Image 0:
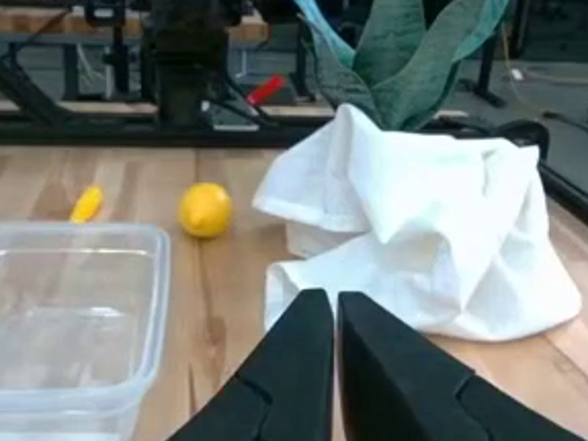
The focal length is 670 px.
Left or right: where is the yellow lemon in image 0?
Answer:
Left
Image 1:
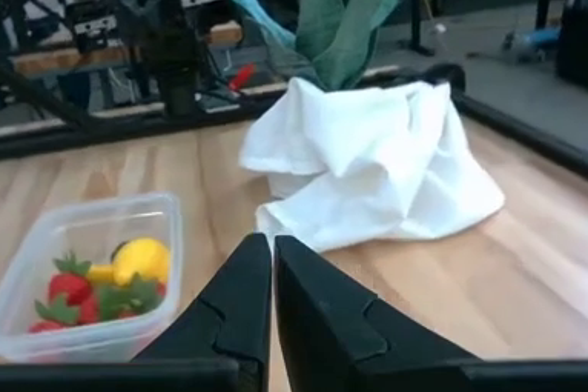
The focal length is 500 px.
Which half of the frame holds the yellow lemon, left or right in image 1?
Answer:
Left
